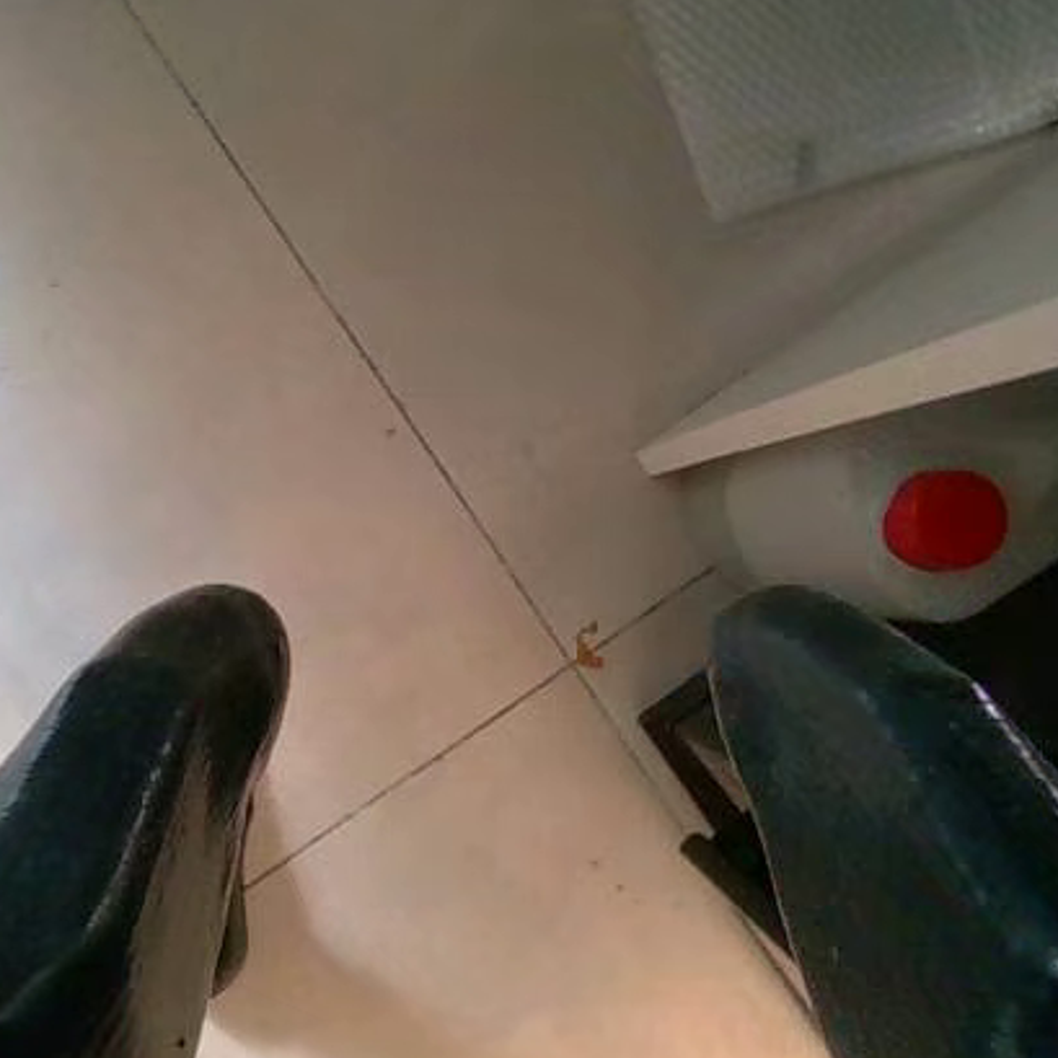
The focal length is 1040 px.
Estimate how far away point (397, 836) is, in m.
0.678
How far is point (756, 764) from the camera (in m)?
0.095
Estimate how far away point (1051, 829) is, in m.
0.062
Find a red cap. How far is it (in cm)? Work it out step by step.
Position in the image: (945, 518)
Edge pixels: (883, 521), (1007, 521)
Apparent span = 1007 - 883 = 124 px
Real span ≈ 5.5 cm
Depth = focal length · real span / apparent span = 1040 · 5.5 / 124 = 46.1 cm
